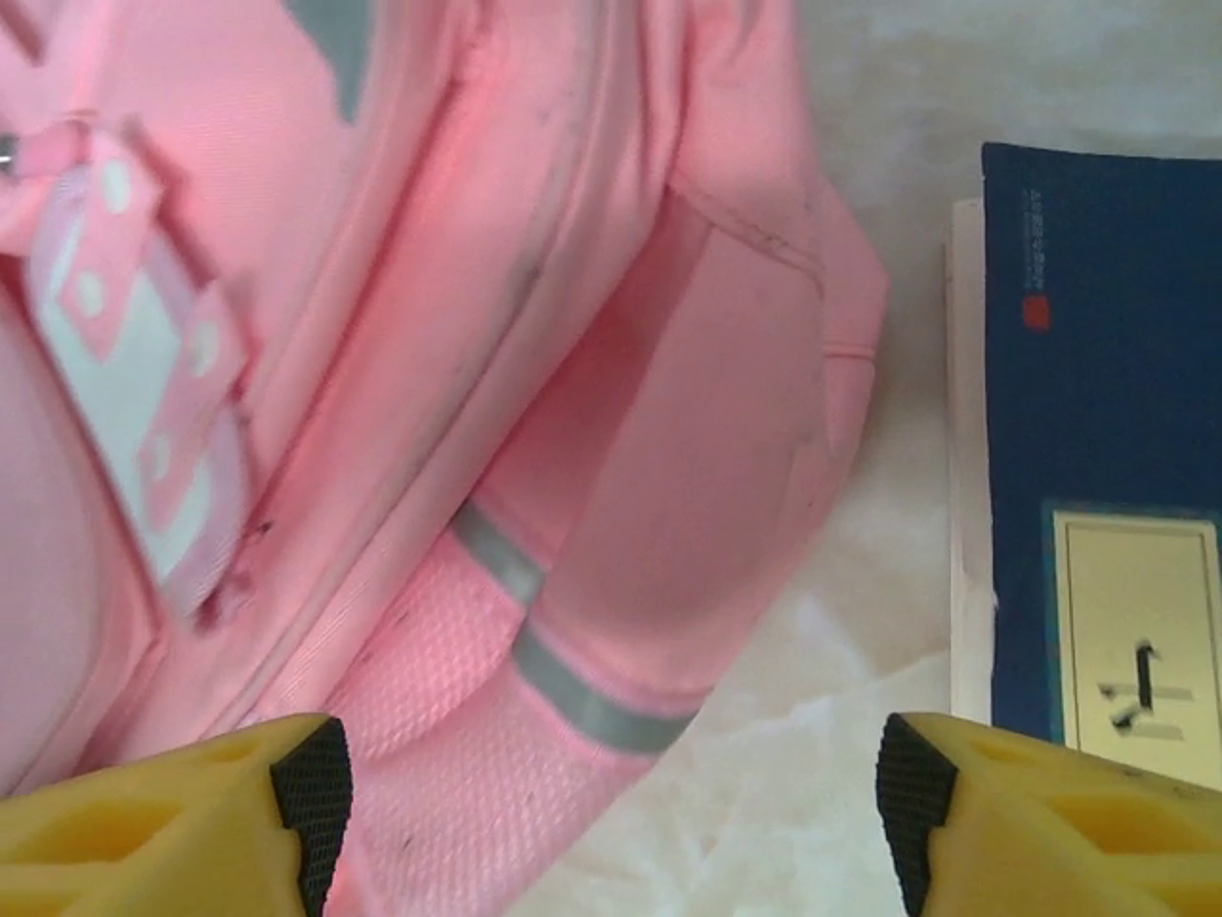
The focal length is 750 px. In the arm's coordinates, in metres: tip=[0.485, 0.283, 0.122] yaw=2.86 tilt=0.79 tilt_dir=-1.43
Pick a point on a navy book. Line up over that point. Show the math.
Navy book: at (1108, 383)
Spot straight below the gripper: (776, 703)
Offset right in the image ≈ 0.076 m
Offset up in the image ≈ 0.064 m
Image right, in the arm's axes = (cos(yaw), sin(yaw)) = (cos(2.86), sin(2.86)) = (-0.961, 0.278)
Image up, in the arm's axes = (-sin(yaw), cos(yaw)) = (-0.278, -0.961)
Move = offset right * image right + offset up * image up = 0.076 * (-0.961, 0.278) + 0.064 * (-0.278, -0.961) = (-0.091, -0.040) m
Target = tip + move = (0.485, 0.283) + (-0.091, -0.040) = (0.394, 0.243) m
Distance to move = sqrt((-0.091)^2 + (-0.040)^2) = 0.099 m
Lined up before moving (within 0.02 m)? 0.099 >= 0.02, so no
